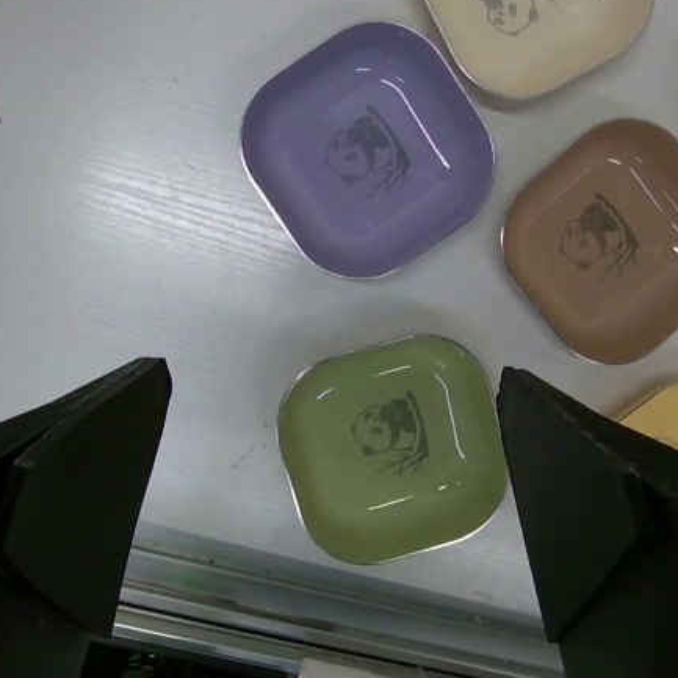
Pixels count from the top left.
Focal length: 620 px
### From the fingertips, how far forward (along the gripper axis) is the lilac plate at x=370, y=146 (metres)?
0.267 metres.

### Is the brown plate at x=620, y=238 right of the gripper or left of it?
Right.

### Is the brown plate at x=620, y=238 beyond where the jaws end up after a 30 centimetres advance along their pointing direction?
No.

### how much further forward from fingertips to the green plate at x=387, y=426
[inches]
5.1 inches.

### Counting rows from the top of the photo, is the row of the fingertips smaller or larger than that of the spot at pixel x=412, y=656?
Smaller.

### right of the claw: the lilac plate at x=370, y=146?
Yes.

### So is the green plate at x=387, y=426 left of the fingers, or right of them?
Right.

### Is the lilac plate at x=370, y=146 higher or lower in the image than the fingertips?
Higher.

